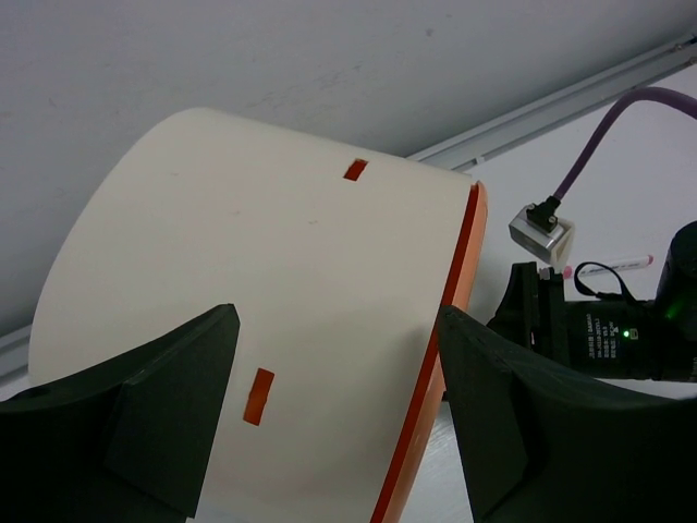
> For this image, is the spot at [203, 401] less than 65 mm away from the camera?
nope
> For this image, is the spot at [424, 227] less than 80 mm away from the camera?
nope
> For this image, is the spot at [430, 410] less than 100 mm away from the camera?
nope
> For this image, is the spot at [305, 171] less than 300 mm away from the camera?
yep
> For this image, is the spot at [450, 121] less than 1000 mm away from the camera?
yep
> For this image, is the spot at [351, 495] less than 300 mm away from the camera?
yep
